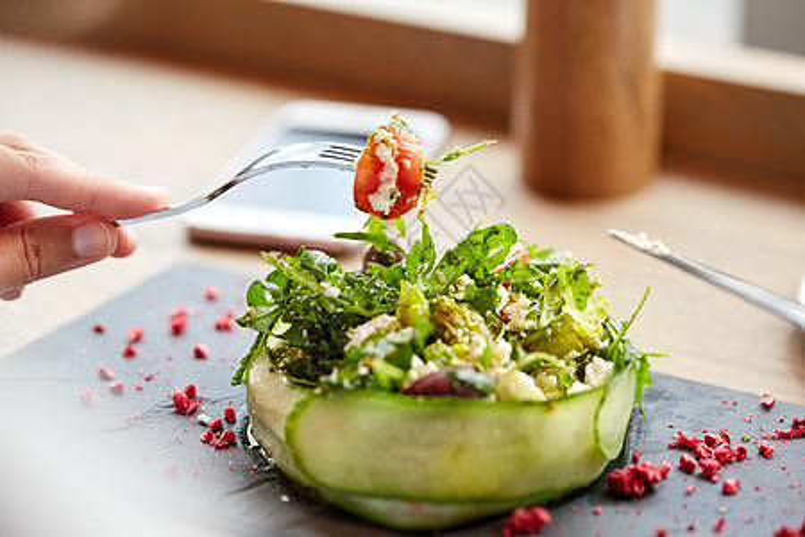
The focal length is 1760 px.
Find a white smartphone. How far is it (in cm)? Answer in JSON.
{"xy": [303, 188], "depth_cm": 79.3}
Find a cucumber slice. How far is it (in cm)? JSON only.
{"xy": [437, 448], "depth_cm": 52.5}
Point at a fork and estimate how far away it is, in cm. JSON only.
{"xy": [278, 163], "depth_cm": 60.9}
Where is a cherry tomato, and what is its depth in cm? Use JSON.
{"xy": [389, 172], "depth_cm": 56.6}
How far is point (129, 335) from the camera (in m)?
0.671
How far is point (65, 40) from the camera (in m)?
1.061
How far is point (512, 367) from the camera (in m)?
0.545
